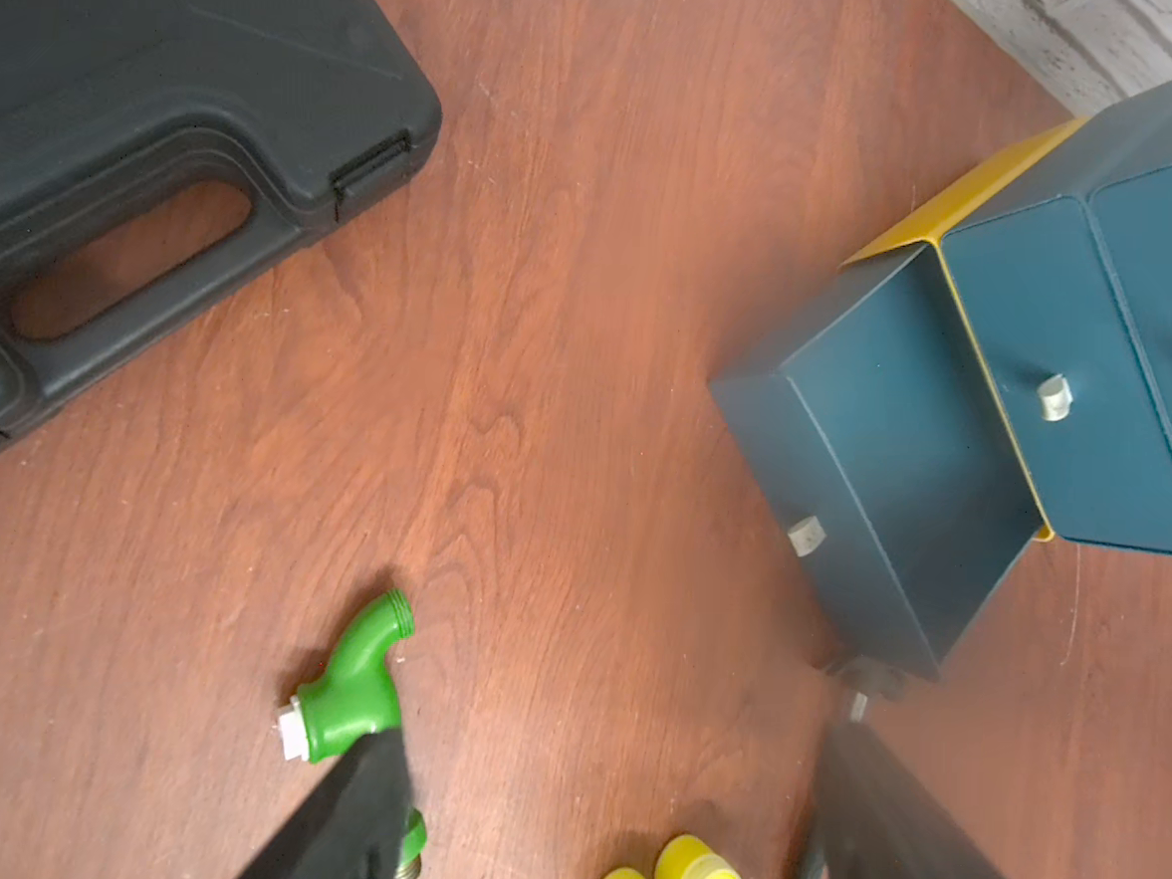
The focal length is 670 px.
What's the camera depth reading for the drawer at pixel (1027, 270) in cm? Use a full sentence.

Along the camera's viewing axis, the drawer at pixel (1027, 270) is 32.6cm out.

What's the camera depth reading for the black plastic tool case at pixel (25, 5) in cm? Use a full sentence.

Along the camera's viewing axis, the black plastic tool case at pixel (25, 5) is 20.1cm out.

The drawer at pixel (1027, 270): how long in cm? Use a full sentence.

Tip to tip, the drawer at pixel (1027, 270) measures about 18.0cm.

